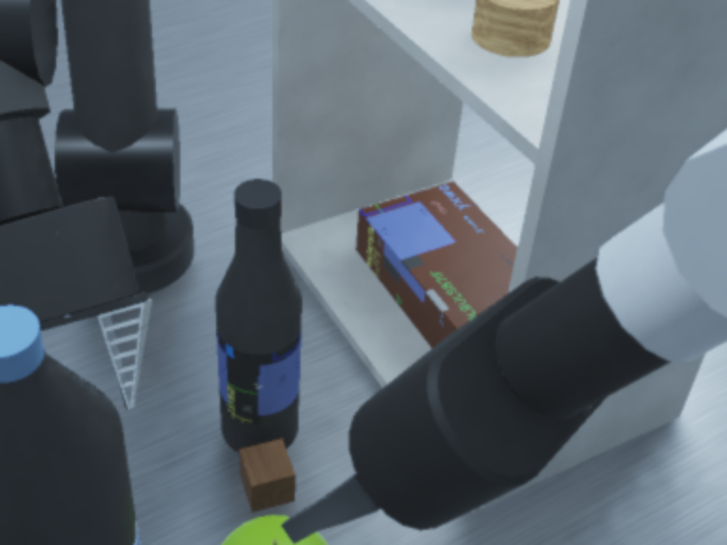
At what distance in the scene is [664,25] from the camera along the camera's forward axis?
19.72 inches

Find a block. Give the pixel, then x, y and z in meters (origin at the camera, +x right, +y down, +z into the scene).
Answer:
(267, 476), at (-0.068, 0.141, 0.710)

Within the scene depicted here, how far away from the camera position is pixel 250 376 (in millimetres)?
696

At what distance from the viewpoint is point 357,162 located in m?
0.919

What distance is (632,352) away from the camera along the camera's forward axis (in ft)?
1.187

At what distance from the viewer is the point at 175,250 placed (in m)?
0.867

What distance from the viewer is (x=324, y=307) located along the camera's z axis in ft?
2.876

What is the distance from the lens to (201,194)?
0.978m
